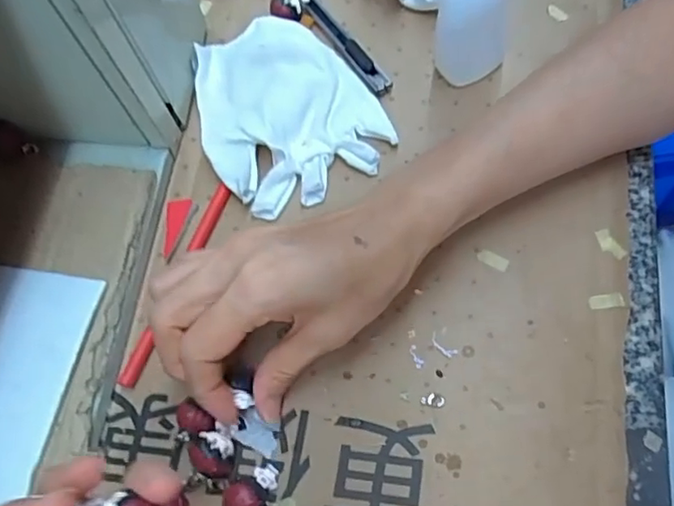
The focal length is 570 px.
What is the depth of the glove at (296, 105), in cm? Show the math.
Endpoints: (239, 35), (324, 201)
Physical size ≈ 11.3 cm
Size in pixels = √((324 − 239)² + (201 − 35)²) = 186 px
Depth = focal length × physical size / size in pixels = 570 × 11.3 / 186 = 34.6 cm
